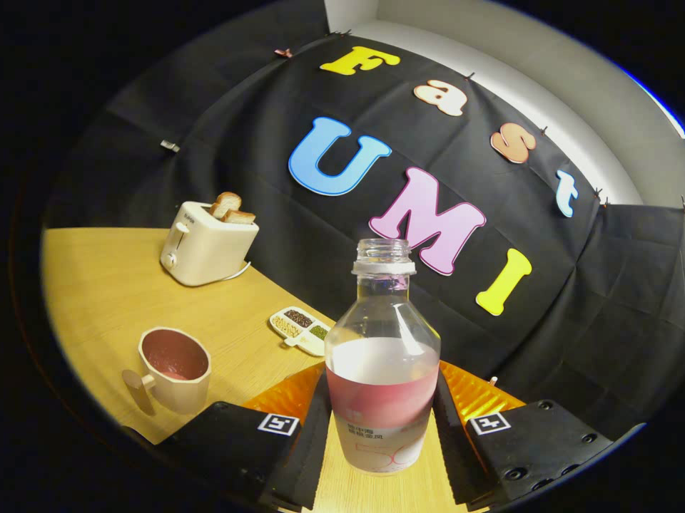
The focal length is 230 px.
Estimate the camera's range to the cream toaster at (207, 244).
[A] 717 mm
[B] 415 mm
[B] 415 mm
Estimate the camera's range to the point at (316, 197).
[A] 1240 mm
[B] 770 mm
[B] 770 mm
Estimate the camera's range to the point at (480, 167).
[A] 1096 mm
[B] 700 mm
[B] 700 mm
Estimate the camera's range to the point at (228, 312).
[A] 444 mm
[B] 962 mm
[A] 444 mm
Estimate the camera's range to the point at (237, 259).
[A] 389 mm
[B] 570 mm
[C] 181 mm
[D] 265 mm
[B] 570 mm
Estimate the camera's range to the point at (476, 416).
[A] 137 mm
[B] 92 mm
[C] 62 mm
[C] 62 mm
